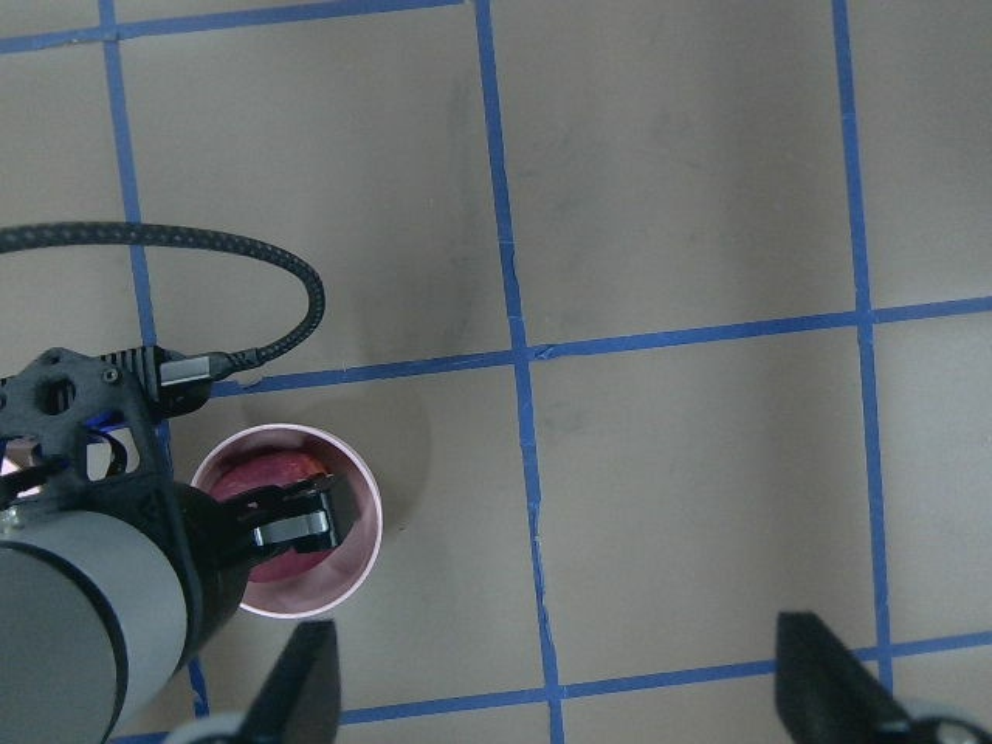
Prompt: How far to the side of the end effector does the small deep pink bowl @ (307, 595) lie? Round it.
Response: 5 inches left

Prompt: how far ahead along the gripper direction is the small deep pink bowl @ (307, 595)
Round it.
Response: approximately 11 inches

